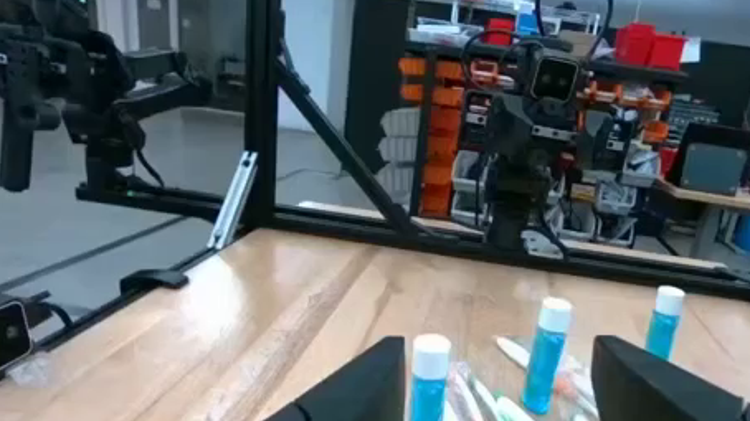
Would the gripper have to move left or right to meet the white cap at (431,344)? -> Left
What's the approach-axis offset to the white cap at (431,344) from the fingertips? -> Approx. 18.9 centimetres
